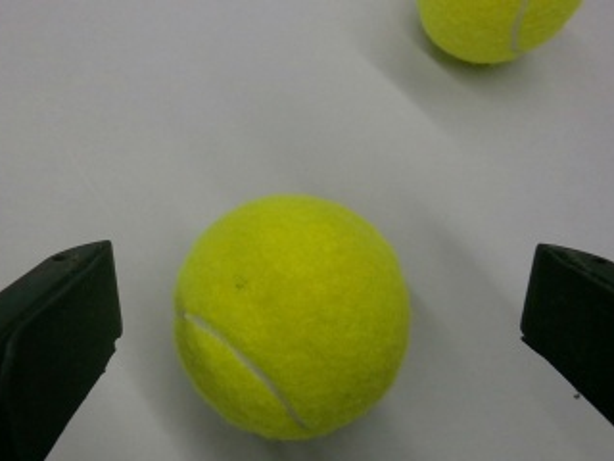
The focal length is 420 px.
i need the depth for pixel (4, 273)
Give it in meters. approximately 0.148m
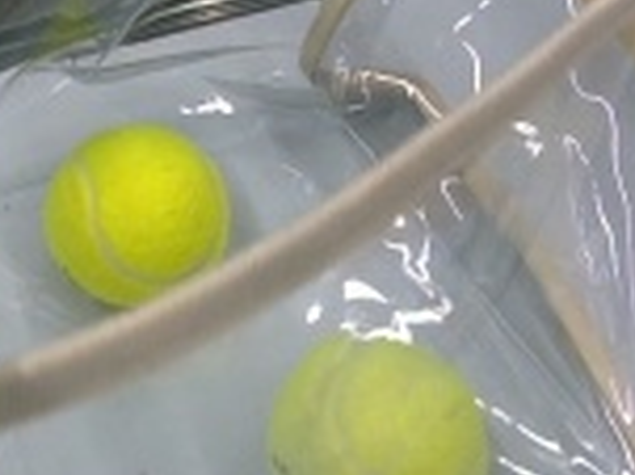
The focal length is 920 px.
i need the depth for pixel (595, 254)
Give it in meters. approximately 0.376m
